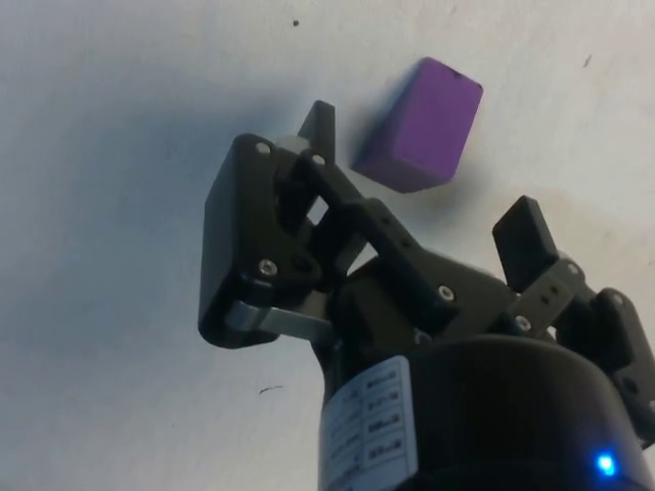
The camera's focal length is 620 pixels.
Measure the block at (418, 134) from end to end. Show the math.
Physical span: about 5.7 cm
Edge pixels: (392, 188), (452, 68)
Span in pixels = sqrt((452 - 392)^2 + (188 - 68)^2) = 134 px
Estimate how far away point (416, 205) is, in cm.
28.9
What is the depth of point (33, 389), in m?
0.370
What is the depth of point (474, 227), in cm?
29.9
